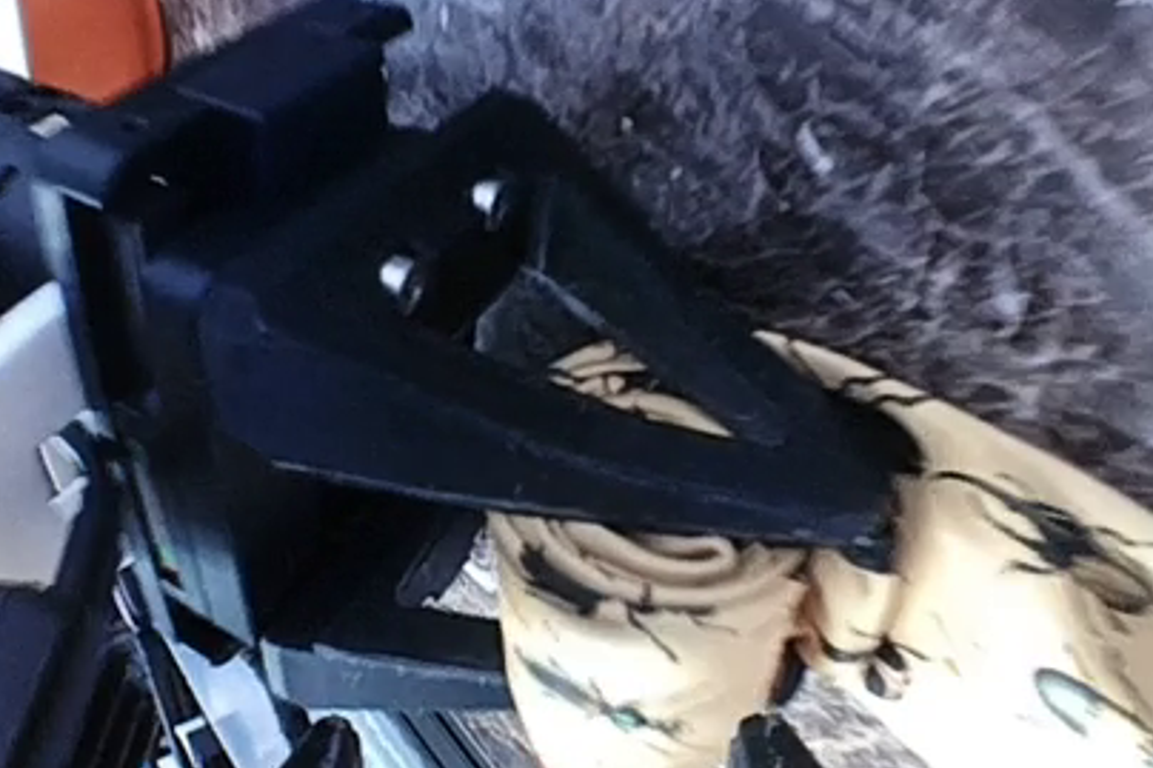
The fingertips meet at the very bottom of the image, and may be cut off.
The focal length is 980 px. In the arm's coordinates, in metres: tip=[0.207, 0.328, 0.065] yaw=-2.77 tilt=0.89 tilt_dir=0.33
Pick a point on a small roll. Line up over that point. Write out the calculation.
Small roll: pixel (643, 680)
Going straight down, the gripper lands at: (820, 577)
Error right in the picture: about -0.005 m
Error up in the picture: about -0.004 m
Picture right, in the arm's axes = (cos(yaw), sin(yaw)) = (cos(-2.77), sin(-2.77)) = (-0.932, -0.363)
Picture up, in the arm's axes = (-sin(yaw), cos(yaw)) = (0.363, -0.932)
Move = error right * picture right + error up * picture up = -0.005 * (-0.932, -0.363) + (-0.004) * (0.363, -0.932) = (0.003, 0.006) m
New position = tip + move = (0.207, 0.328) + (0.003, 0.006) = (0.210, 0.334) m
Length of the move = sqrt(0.003^2 + 0.006^2) = 0.007 m
Lined up to begin with (within 0.02 m)? 0.007 < 0.02, so yes
